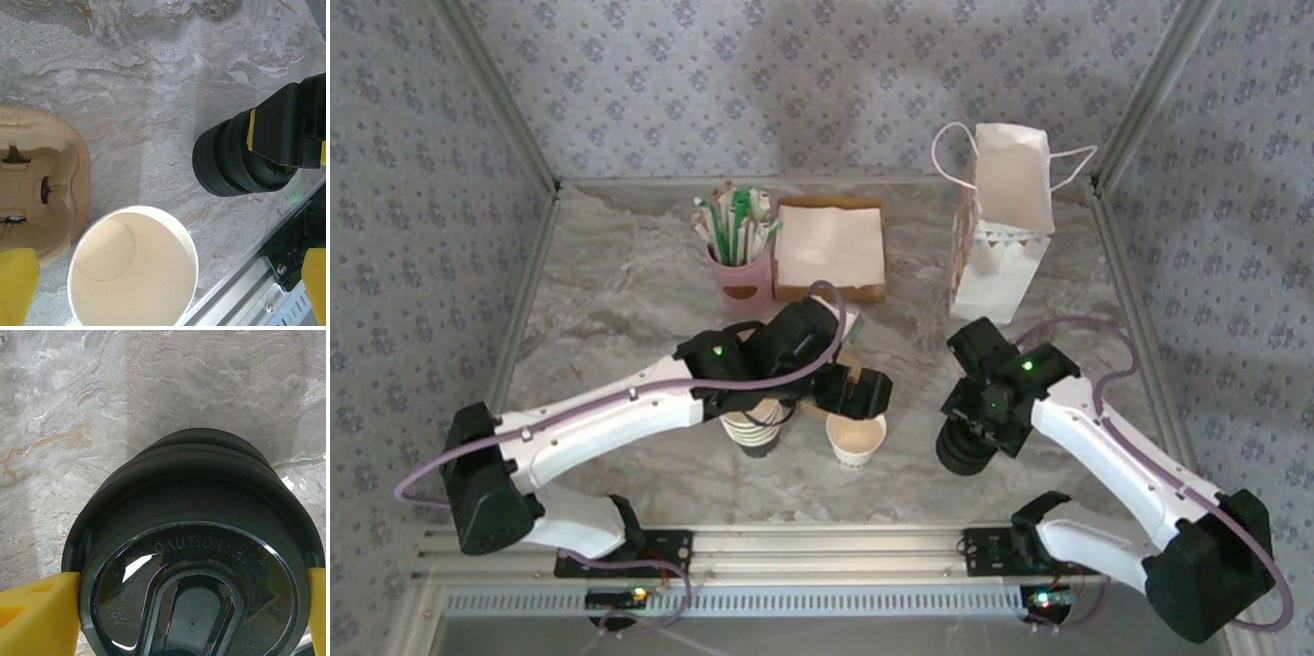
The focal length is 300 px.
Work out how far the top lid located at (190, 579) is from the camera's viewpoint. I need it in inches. 3.3in
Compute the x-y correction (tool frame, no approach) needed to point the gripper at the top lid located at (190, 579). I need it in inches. left 0.1in / up 0.4in
